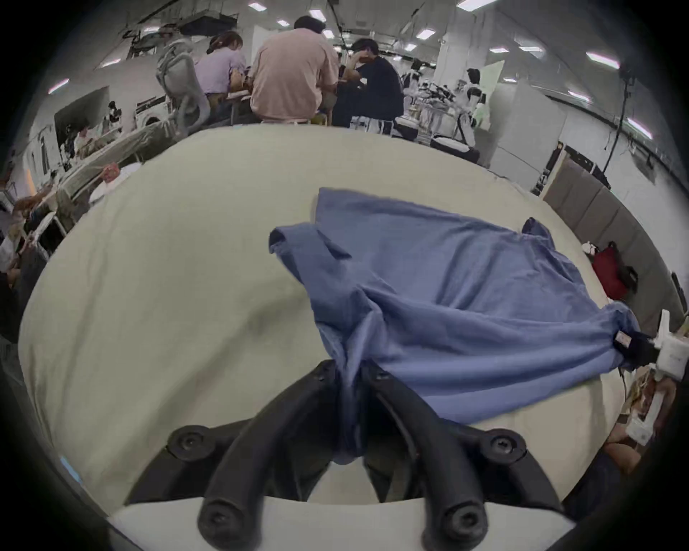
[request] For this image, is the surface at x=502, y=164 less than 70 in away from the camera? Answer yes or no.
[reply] no
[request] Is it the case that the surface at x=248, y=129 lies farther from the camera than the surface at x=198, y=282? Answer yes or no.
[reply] yes
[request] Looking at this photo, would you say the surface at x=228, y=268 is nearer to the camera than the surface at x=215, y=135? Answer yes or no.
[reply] yes
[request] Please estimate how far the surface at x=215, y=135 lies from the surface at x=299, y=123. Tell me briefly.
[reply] About 23.4 in apart.
